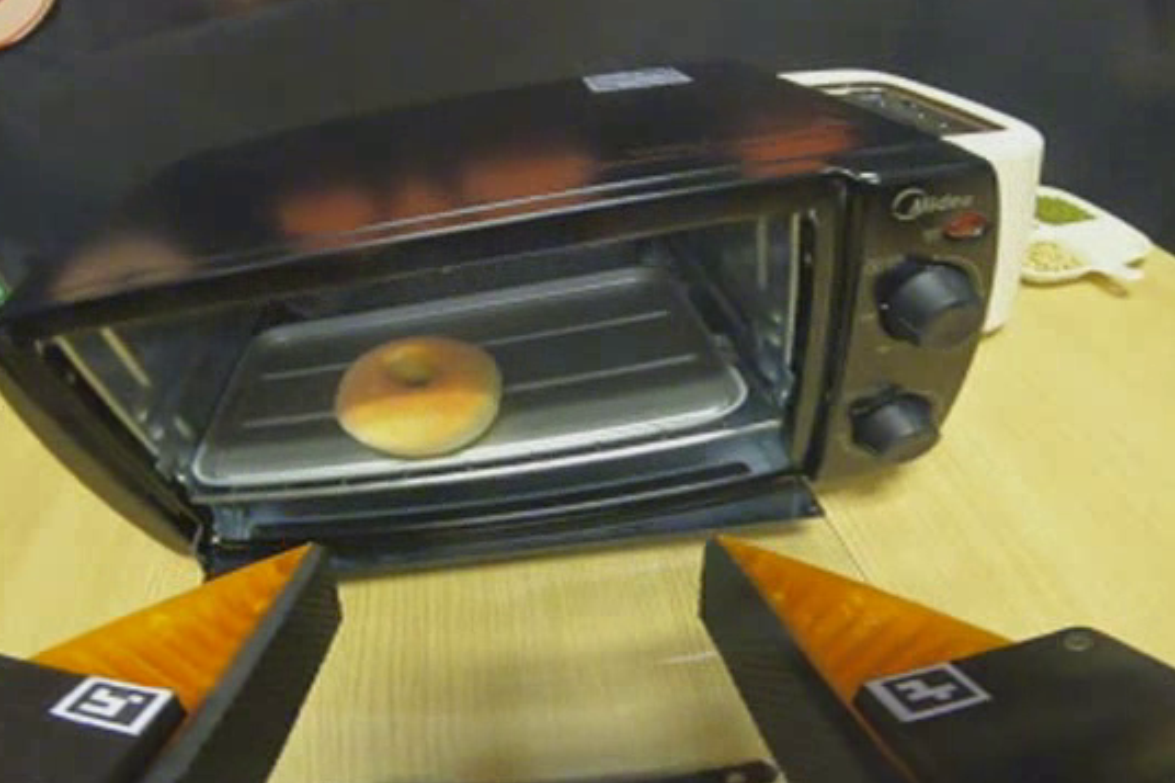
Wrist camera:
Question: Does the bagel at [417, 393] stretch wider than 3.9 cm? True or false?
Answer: true

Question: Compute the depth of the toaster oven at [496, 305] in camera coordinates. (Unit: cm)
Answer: 39.7 cm

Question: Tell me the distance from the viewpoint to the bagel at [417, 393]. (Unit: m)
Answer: 0.286 m

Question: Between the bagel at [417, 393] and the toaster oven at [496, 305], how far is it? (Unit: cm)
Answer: 12.3 cm

